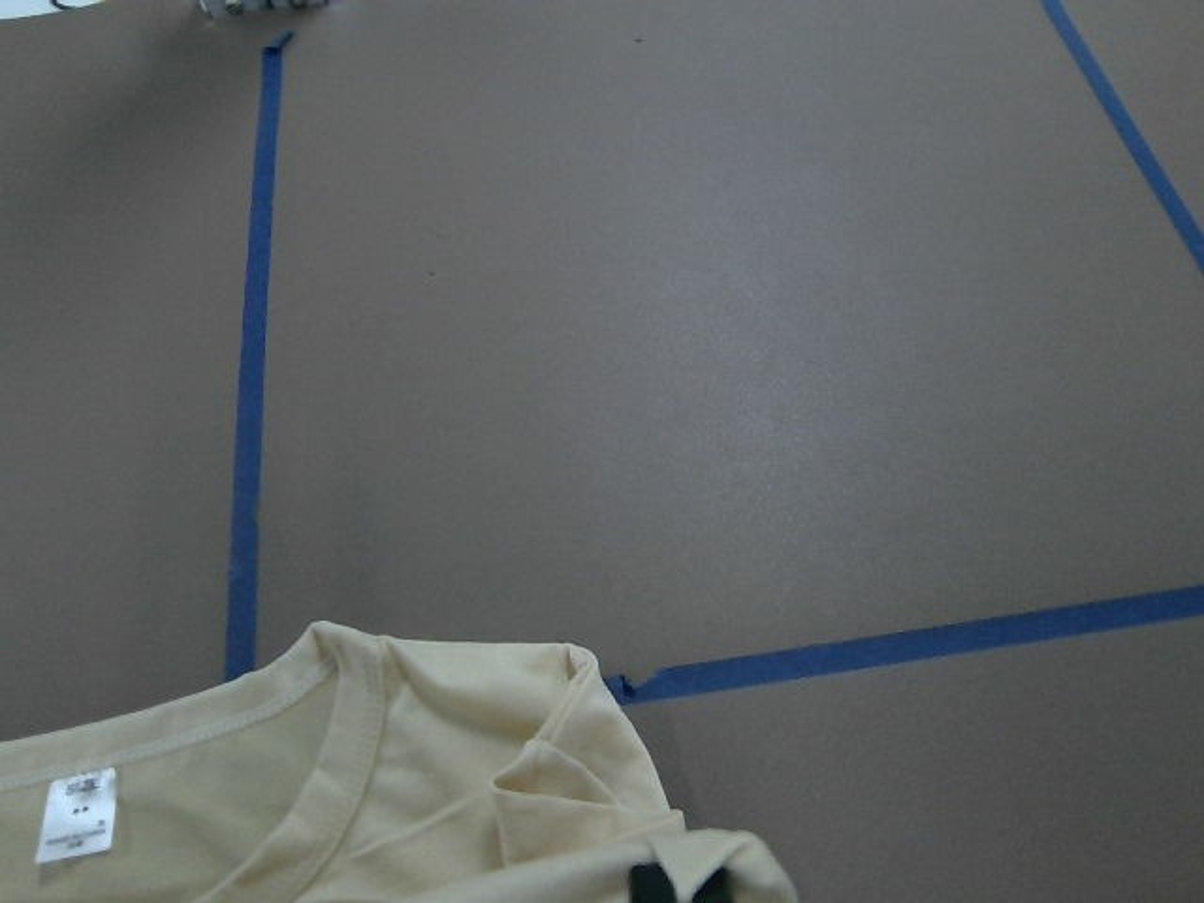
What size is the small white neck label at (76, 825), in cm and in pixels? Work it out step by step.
Actual size ≈ 2.4 cm
Edges: (76, 776), (76, 856)
Size in the image = 856 - 776 = 80 px
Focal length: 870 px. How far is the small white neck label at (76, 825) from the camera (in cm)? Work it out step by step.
Distance from the camera = focal length * actual size / size in the image = 870 * 2.4 / 80 = 26.1 cm
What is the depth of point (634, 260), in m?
0.37
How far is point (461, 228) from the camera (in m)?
0.38
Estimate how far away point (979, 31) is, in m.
0.44
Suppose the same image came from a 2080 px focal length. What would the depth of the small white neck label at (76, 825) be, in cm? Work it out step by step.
Distance from the camera = focal length * actual size / size in the image = 2080 * 2.4 / 80 = 62.4 cm
